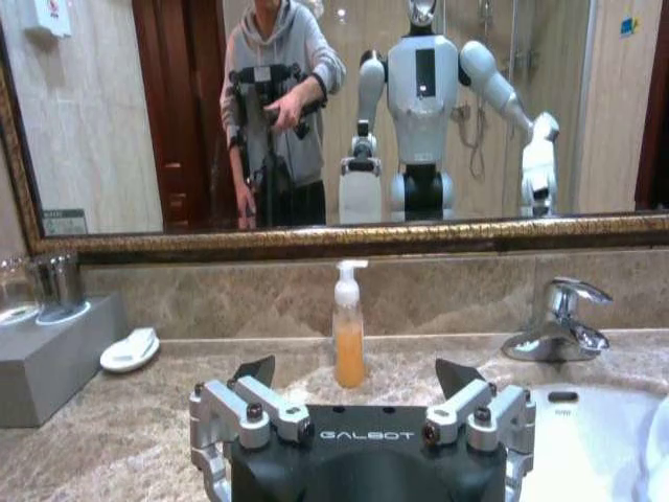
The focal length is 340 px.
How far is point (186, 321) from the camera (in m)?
0.61
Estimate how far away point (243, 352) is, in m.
0.59
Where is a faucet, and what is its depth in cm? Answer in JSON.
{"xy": [556, 337], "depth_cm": 50.6}
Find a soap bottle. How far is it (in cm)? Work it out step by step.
Position in the image: (347, 318)
Edges: (332, 323), (363, 324)
Span in the image = sqrt((363 - 332)^2 + (324 - 323)^2) = 31 px
Actual span: about 4.4 cm
Distance = focal length * actual span / span in the image = 340 * 4.4 / 31 = 48.3 cm
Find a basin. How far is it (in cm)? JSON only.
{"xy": [593, 429], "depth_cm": 40.7}
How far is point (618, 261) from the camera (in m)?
0.56
